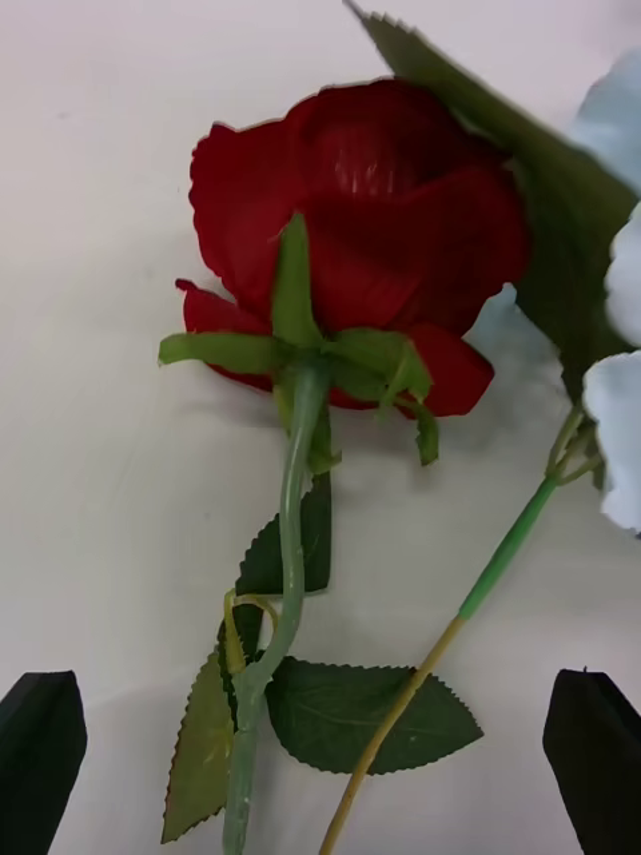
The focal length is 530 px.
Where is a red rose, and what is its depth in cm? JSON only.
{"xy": [393, 206], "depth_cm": 10.3}
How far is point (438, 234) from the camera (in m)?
0.110
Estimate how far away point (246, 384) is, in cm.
16.2
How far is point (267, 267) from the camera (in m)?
0.112
